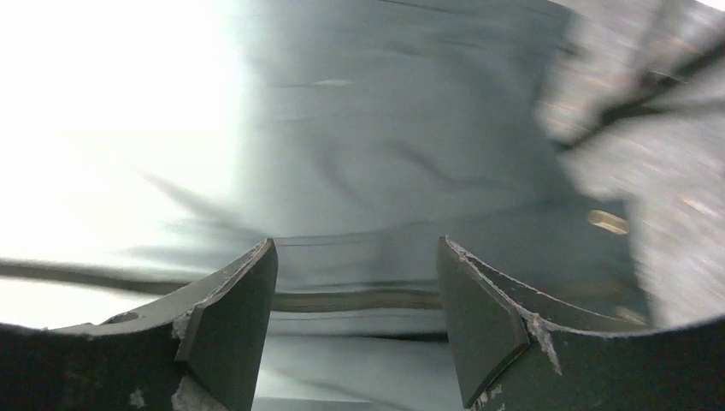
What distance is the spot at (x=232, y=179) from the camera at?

The camera is 0.303 m from the spot at (x=232, y=179).

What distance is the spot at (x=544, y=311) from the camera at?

The camera is 0.078 m from the spot at (x=544, y=311).

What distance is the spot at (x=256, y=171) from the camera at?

The camera is 0.306 m from the spot at (x=256, y=171).

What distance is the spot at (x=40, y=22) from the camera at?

The camera is 0.292 m from the spot at (x=40, y=22).

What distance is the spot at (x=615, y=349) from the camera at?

The camera is 0.046 m from the spot at (x=615, y=349).

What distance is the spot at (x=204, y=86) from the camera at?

The camera is 0.313 m from the spot at (x=204, y=86).

